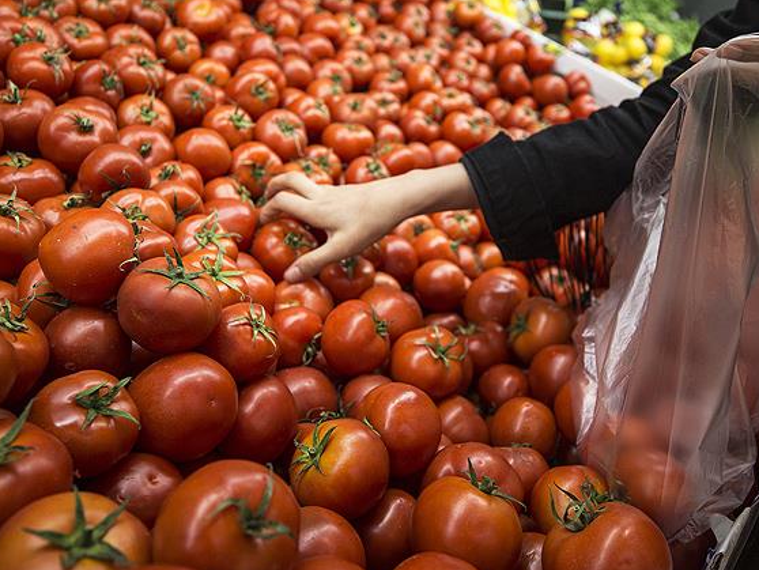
Estimate how far from the lens the tomato calyx located at (85, 538) is. -> ~36.3 cm.
The tomato calyx located at (85, 538), length end to end? -> ~4.5 cm.
Distance between the transparent plastic bag located at (716, 283) and the tomato calyx located at (85, 538) please -> ~38.1 cm.
